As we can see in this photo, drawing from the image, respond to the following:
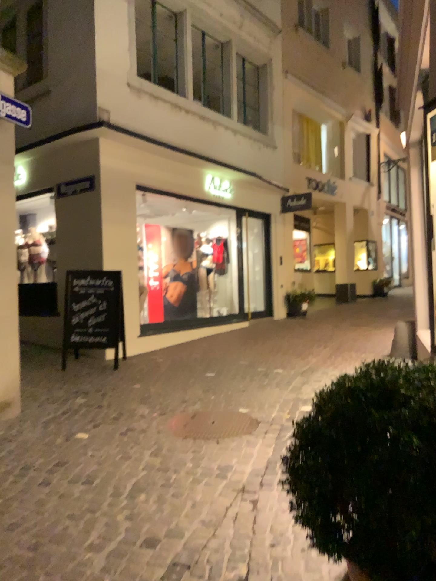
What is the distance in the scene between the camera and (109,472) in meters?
3.03

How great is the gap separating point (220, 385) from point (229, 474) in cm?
197

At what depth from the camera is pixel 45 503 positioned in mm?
2635

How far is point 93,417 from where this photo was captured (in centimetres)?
407

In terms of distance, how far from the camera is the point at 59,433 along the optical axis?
3715 mm

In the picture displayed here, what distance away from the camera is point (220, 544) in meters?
2.25

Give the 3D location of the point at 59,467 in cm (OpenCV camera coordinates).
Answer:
(-101, 117, 310)

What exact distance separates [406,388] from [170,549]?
61.3 inches

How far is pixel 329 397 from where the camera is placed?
53.4 inches

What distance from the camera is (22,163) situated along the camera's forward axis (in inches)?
190

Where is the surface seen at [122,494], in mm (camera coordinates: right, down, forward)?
(-530, 1183, 2730)

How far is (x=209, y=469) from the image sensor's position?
10.0 ft

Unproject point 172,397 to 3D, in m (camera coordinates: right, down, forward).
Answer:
(-0.42, 1.08, 4.63)

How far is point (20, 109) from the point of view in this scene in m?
4.06
